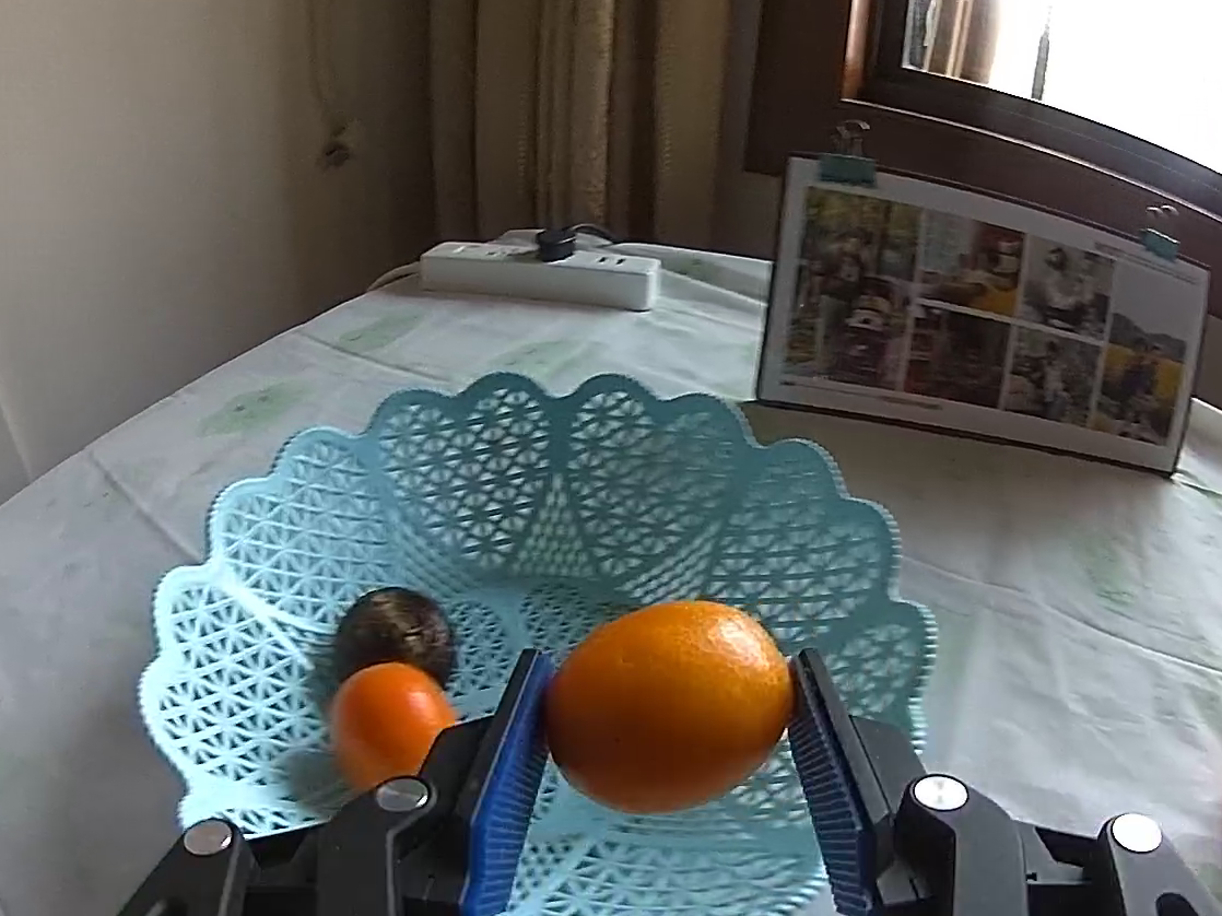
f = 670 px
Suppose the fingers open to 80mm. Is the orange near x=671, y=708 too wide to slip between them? No.
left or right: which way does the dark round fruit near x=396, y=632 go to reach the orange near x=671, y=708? right
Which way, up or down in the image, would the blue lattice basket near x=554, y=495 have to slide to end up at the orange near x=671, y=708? down
